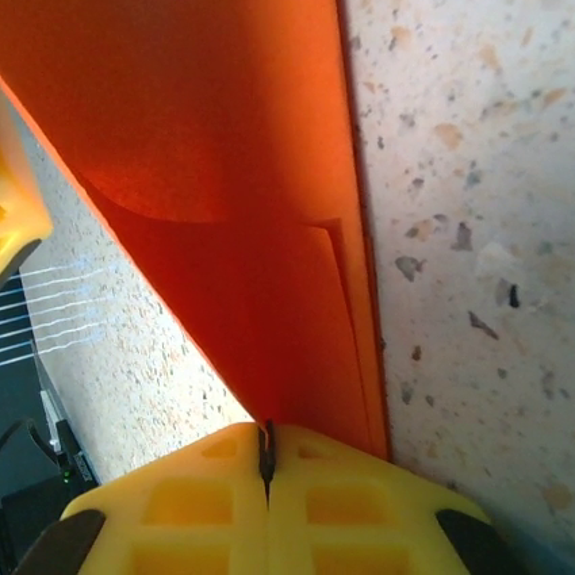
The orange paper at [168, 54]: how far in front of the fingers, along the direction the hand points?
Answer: Approx. 17 millimetres.
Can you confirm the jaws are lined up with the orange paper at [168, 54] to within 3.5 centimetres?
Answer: Nope
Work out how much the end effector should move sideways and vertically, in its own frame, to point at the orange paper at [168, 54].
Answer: Left 16 millimetres, up 64 millimetres.
